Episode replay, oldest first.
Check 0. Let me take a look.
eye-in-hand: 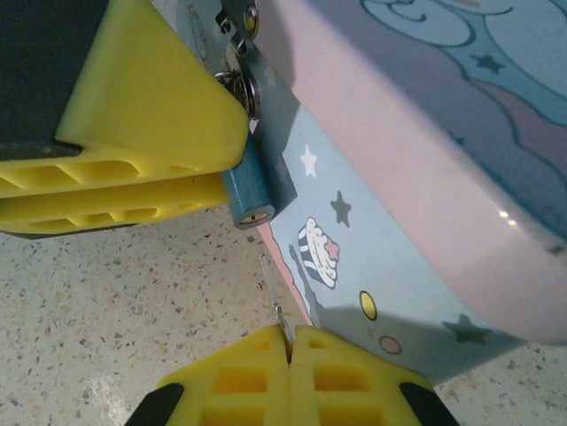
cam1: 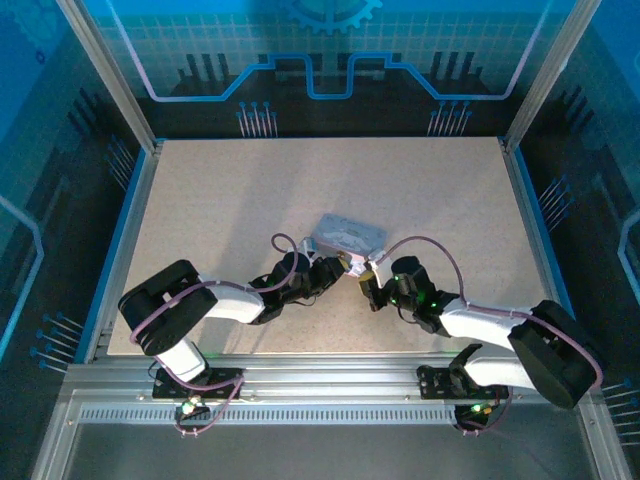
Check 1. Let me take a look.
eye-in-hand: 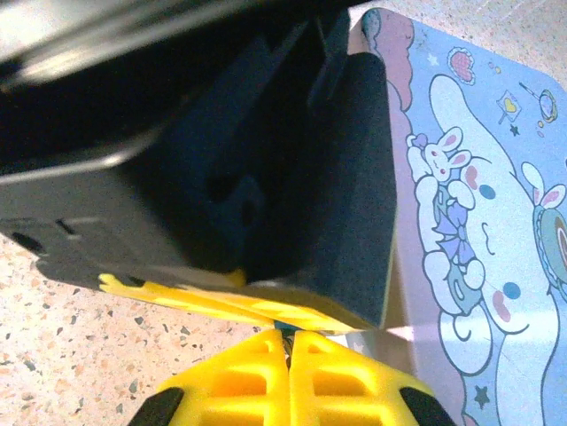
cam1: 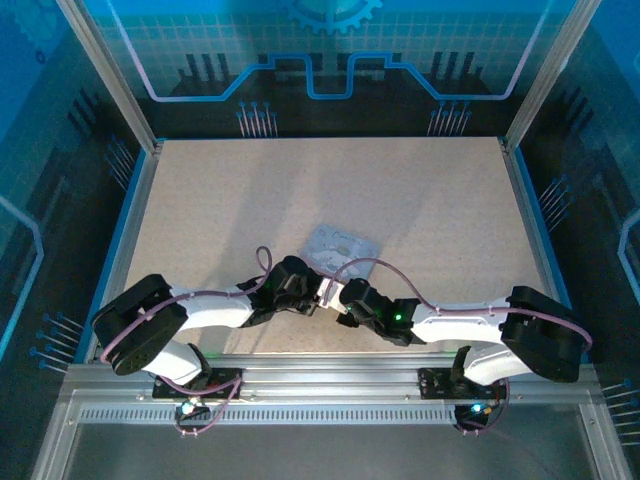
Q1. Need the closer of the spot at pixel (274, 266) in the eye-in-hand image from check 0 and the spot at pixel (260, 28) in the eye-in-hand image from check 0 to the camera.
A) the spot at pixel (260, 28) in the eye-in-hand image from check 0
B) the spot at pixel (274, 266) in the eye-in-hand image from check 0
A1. A)

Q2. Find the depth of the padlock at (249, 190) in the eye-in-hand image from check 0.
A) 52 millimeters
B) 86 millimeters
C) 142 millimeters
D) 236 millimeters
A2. B)

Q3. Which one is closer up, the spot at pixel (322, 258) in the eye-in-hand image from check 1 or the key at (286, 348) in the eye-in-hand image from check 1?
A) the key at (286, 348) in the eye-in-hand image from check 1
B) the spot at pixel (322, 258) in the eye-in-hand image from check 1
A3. B)

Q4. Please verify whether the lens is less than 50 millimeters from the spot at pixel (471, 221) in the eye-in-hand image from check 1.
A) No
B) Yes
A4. A)

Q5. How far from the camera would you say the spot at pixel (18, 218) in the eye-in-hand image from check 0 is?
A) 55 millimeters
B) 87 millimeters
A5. B)

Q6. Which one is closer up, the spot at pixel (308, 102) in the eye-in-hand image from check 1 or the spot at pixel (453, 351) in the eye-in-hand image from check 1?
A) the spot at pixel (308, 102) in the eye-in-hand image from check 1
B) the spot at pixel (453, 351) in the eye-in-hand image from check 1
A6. A)

